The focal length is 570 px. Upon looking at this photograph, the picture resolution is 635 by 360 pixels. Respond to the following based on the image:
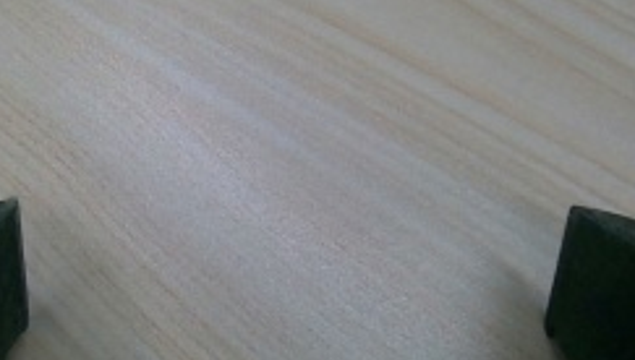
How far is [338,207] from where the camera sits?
4.36 inches

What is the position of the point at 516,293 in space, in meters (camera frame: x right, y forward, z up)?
(0.035, 0.107, -0.020)

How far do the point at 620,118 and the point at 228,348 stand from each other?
9.4 cm

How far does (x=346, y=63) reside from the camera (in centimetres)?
12.7

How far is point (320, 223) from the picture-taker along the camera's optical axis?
10.9 cm

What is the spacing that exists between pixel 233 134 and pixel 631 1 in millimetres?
101

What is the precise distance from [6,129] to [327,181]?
0.067 m

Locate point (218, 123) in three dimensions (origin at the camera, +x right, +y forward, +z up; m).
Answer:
(-0.021, 0.116, 0.012)

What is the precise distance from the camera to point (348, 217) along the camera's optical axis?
4.33 inches

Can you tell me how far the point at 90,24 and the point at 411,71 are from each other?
7.3 centimetres

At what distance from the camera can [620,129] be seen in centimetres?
12.8

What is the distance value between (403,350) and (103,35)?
91mm

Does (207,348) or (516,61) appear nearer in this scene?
(207,348)

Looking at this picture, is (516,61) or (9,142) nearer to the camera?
(9,142)

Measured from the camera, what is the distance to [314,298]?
0.333 ft

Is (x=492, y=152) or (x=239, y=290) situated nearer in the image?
(x=239, y=290)

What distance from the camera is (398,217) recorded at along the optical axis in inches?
4.38

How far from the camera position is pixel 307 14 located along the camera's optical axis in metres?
0.133

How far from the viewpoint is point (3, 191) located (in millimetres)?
103

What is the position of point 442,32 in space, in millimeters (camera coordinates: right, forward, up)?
(28, 135, 34)

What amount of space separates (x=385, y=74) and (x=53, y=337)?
86 millimetres
